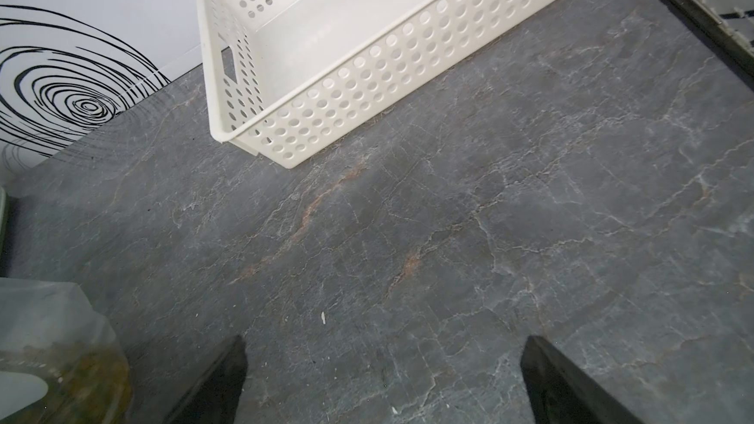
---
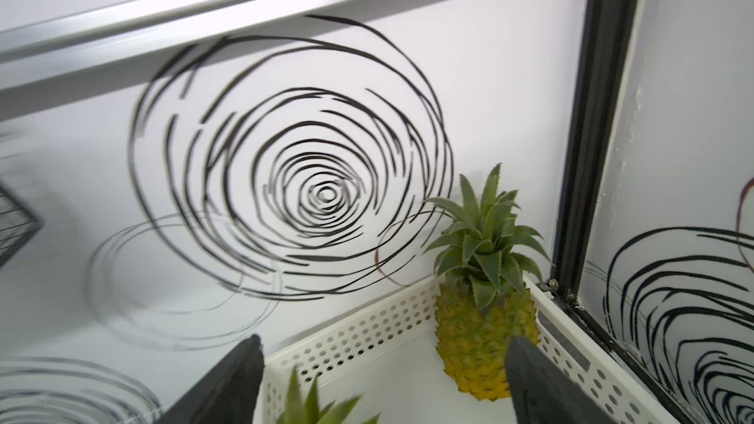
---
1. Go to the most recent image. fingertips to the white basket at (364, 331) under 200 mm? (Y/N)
N.
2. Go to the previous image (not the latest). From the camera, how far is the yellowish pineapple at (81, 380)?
~248 mm.
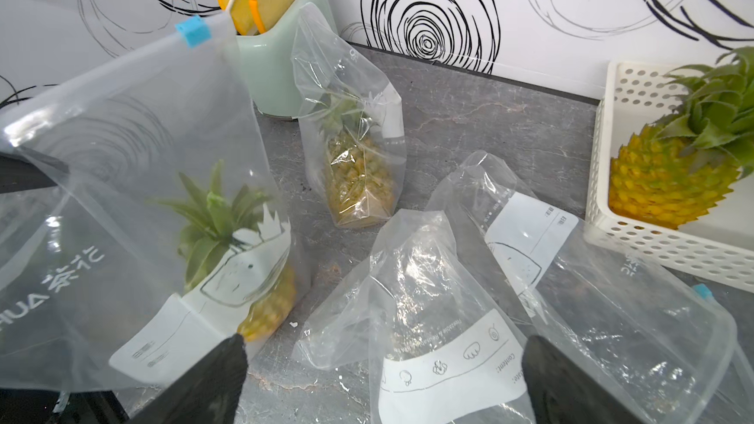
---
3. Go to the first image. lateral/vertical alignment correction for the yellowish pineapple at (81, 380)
262 mm to the left, 163 mm down.
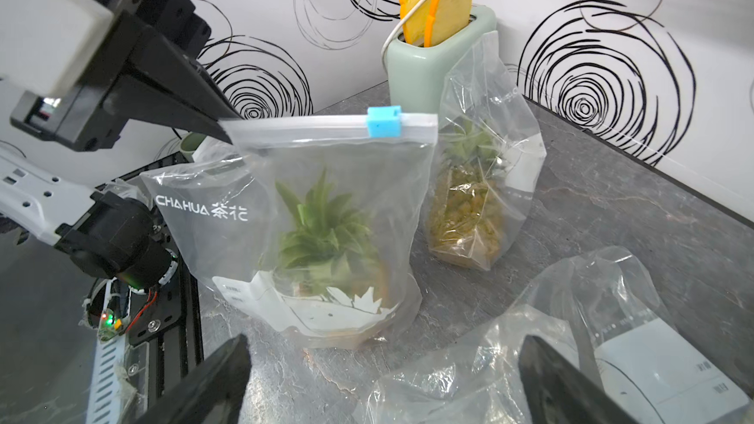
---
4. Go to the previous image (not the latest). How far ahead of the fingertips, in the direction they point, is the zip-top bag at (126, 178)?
~97 mm.
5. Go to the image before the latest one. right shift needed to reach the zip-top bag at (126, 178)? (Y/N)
N.
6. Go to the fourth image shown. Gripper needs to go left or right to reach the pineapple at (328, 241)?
Left.
